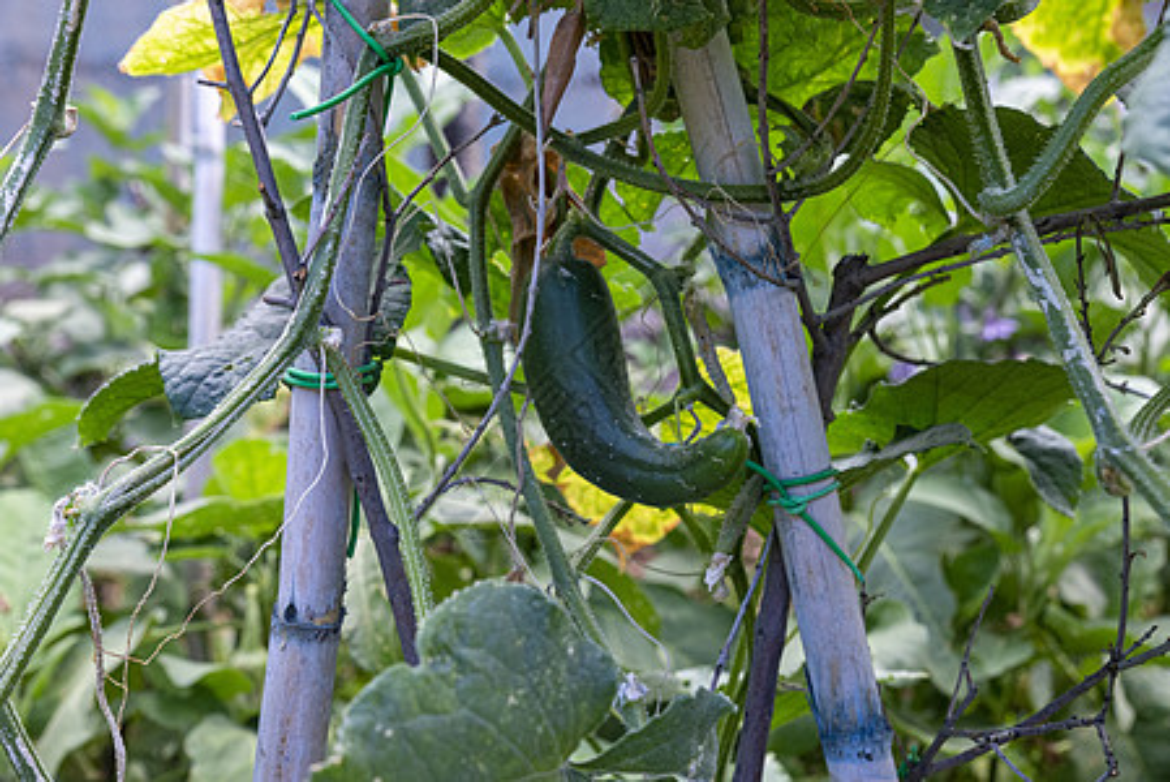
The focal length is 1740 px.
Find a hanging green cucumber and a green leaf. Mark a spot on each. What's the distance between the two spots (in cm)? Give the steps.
Hanging green cucumber: pixel (605, 397), depth: about 81.1 cm
Green leaf: pixel (957, 402), depth: about 95.7 cm
Gap across the image: about 19.5 cm
Depth gap = 95.7 - 81.1 = 14.6 cm
Straight-line distance = sqrt(gap across the image^2 + depth gap^2) = sqrt(19.5^2 + 14.6^2) = 24.4 cm
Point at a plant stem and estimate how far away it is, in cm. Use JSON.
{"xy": [506, 407], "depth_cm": 84.5}
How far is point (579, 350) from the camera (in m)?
0.82
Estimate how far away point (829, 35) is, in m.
0.93
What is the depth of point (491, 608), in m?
0.67
